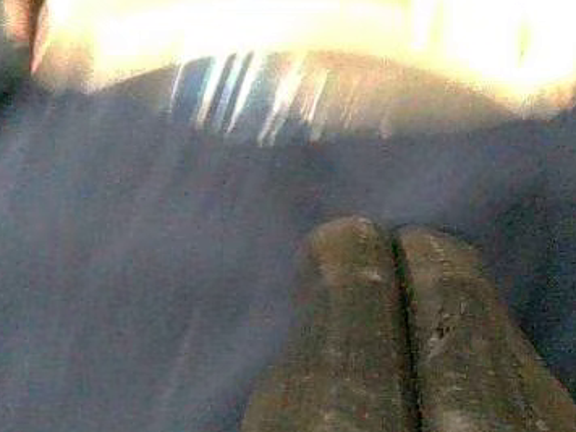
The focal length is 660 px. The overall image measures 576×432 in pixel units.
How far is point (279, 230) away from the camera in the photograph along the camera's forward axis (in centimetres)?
10.8

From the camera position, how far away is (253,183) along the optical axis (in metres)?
0.117

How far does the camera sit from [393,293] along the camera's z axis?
7.1 cm

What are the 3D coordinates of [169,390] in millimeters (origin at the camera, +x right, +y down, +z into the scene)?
(-18, 27, 102)

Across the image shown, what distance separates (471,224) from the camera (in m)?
0.094

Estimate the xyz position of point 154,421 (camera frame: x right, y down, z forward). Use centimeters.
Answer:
(-2.0, 3.1, 10.1)

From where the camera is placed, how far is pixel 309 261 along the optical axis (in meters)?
0.079

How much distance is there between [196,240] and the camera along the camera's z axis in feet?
0.374

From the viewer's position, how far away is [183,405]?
0.325ft

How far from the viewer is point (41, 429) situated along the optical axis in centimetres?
11.4

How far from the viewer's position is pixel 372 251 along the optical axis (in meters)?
0.078

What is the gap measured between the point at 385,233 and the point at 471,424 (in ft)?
0.119

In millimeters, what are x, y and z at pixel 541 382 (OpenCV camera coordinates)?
(24, 16, 59)

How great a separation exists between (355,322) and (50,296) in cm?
7.8

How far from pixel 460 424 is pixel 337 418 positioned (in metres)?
0.010
